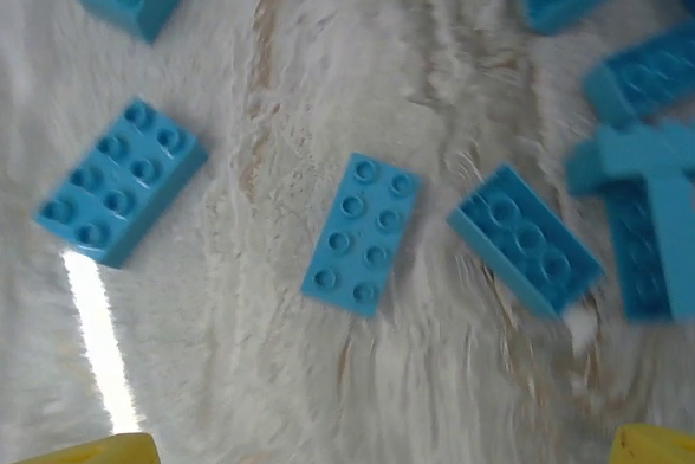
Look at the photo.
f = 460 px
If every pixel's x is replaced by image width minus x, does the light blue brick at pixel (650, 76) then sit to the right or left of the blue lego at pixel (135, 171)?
Left
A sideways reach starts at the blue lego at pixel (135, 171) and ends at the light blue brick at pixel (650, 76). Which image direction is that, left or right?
Right
